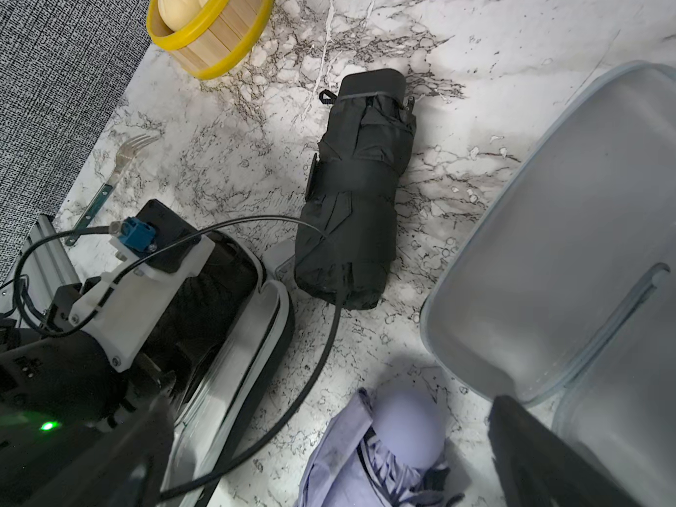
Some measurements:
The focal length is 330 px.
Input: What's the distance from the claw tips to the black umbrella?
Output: ~174 millimetres
